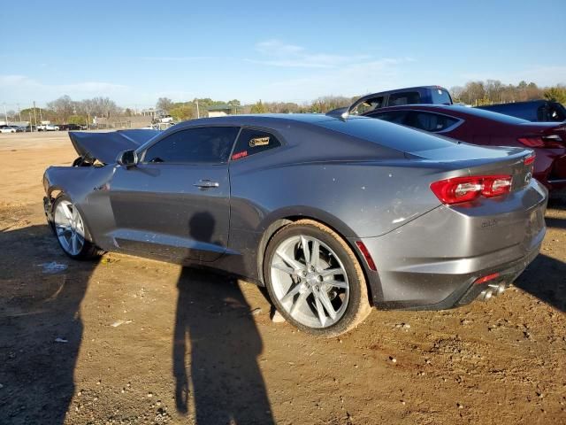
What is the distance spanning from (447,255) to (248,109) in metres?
39.3

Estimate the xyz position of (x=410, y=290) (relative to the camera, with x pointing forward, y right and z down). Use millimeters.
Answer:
(2645, 756, 463)

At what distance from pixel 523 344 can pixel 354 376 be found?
116cm

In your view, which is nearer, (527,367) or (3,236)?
(527,367)

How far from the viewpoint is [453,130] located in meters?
5.64

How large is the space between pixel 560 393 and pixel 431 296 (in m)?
0.80

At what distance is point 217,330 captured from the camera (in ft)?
10.3

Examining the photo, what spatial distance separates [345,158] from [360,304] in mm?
936

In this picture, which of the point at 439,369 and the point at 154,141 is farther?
the point at 154,141

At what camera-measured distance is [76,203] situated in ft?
15.2

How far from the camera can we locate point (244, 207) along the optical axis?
3.25 meters

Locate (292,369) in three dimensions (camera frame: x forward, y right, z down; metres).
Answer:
(2.66, 0.06, 0.94)

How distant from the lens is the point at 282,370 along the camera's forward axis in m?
2.66

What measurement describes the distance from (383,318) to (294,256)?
84cm

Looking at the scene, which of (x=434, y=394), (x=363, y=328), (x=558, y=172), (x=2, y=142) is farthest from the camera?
(x=2, y=142)

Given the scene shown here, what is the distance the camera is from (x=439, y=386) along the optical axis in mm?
2459

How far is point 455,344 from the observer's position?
2881 millimetres

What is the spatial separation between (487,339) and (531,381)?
0.47 m

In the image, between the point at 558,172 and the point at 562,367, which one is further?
the point at 558,172

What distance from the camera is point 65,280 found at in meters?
4.25

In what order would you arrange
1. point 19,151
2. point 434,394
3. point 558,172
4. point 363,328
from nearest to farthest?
point 434,394
point 363,328
point 558,172
point 19,151

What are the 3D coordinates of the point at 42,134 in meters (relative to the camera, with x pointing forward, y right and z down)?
(62.88, -33.78, -11.01)

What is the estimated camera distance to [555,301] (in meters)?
3.41
